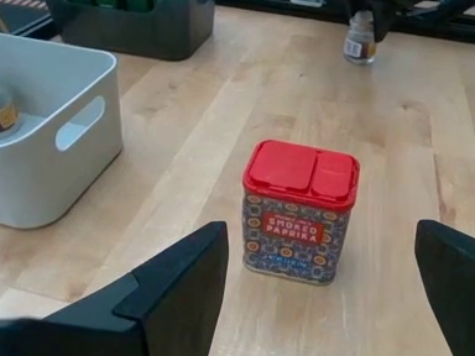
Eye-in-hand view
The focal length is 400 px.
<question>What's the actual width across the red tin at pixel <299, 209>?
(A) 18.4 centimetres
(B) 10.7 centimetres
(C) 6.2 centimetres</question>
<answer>(C)</answer>
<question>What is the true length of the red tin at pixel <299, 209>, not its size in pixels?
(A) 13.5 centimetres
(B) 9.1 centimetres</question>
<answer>(B)</answer>
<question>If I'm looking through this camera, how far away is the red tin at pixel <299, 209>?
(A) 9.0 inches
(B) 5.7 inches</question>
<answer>(A)</answer>
